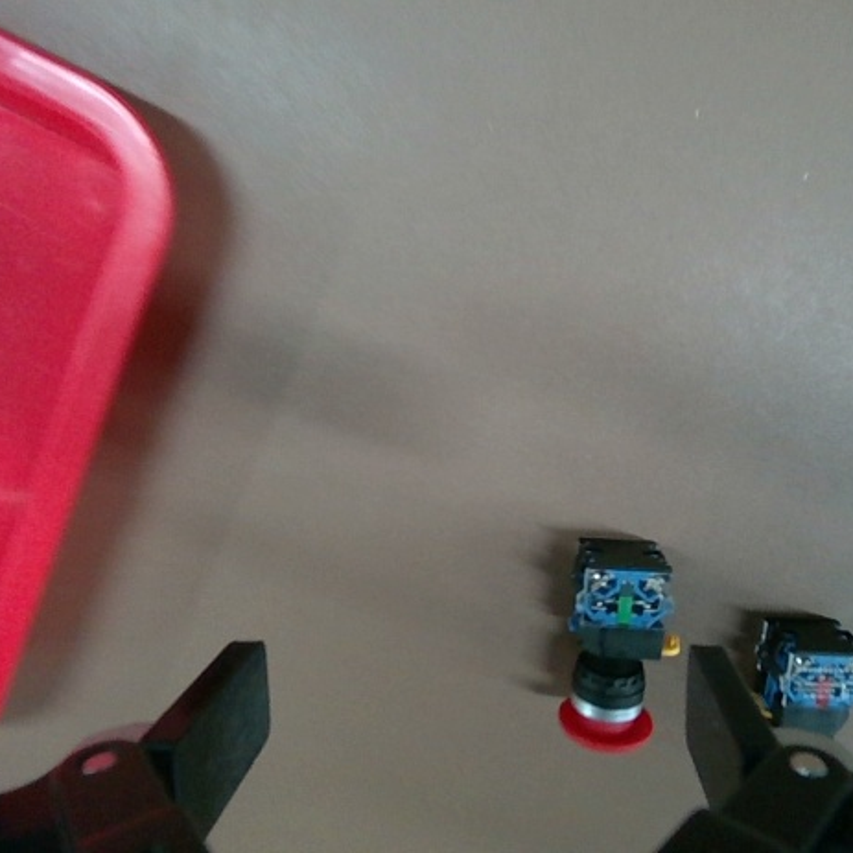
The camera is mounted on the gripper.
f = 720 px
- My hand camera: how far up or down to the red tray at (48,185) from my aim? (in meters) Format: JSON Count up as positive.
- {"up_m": 0.136}
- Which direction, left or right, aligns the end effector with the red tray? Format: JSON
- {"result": "left"}
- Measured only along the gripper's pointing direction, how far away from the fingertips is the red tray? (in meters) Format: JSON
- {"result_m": 0.093}
